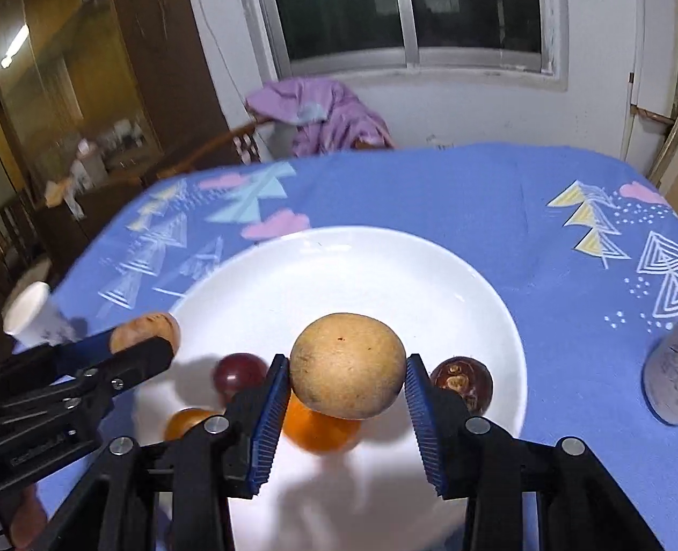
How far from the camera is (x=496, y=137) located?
1077 millimetres

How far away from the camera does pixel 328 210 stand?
0.363 meters

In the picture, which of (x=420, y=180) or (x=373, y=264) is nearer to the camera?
(x=373, y=264)

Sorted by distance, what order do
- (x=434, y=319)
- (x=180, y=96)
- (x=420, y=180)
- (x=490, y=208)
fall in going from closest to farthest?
(x=434, y=319) → (x=490, y=208) → (x=420, y=180) → (x=180, y=96)

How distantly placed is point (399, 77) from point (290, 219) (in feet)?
3.285

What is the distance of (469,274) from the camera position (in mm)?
220

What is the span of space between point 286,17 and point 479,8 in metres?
0.774

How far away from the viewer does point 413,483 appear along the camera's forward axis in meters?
0.153

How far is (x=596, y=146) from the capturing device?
93.5 cm

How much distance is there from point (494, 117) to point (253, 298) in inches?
45.67

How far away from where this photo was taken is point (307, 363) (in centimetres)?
11.3

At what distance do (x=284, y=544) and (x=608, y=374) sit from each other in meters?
0.238

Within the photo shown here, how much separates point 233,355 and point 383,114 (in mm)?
1191

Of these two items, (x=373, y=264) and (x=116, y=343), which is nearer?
(x=116, y=343)

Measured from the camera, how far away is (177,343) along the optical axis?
0.166 m

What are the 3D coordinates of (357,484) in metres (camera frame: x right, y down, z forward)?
(0.010, 0.117, 0.159)

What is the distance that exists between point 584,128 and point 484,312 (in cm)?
124.8

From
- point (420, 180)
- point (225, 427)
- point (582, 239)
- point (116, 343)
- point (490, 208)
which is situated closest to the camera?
point (225, 427)

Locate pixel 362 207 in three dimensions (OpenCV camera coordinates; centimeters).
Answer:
(2.5, -7.4, 35.5)

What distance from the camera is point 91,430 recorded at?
0.283 ft

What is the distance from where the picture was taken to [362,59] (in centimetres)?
112.4

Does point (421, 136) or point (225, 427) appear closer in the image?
point (225, 427)

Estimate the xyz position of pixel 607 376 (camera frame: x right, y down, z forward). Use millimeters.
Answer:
(192, 72, 170)
